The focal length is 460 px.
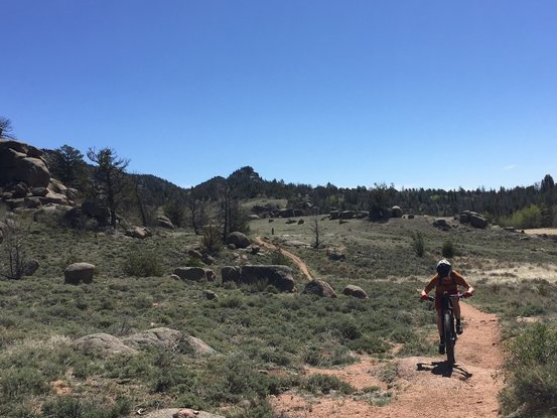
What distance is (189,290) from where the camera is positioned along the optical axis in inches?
964

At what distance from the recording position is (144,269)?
106ft

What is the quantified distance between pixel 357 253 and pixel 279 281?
3100 cm

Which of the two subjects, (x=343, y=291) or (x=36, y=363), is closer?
(x=36, y=363)

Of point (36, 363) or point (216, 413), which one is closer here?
point (216, 413)

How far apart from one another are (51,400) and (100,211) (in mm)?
50849

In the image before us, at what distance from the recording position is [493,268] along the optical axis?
47.9m

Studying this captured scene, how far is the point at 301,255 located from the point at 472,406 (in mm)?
46808

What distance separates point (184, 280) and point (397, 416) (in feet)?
76.4

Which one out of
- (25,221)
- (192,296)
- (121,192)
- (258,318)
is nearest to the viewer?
(258,318)

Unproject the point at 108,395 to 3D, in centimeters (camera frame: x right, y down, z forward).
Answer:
(-303, 334, 829)

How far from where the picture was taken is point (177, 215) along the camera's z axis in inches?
3085

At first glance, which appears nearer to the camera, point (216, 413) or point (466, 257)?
point (216, 413)

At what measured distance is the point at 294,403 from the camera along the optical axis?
29.1 feet

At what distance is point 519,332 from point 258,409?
10.2 m

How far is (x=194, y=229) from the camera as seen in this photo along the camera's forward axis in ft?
221

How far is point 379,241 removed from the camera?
70207 millimetres

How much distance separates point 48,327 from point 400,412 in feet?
34.1

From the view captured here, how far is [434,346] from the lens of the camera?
1390cm

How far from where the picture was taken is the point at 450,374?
9937 millimetres

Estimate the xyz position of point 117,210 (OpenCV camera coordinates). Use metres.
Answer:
(-20.52, 0.23, 60.11)

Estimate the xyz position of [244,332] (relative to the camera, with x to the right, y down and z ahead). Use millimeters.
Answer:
(-1130, 4165, 15309)

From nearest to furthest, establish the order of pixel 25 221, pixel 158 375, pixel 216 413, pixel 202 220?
pixel 216 413
pixel 158 375
pixel 25 221
pixel 202 220
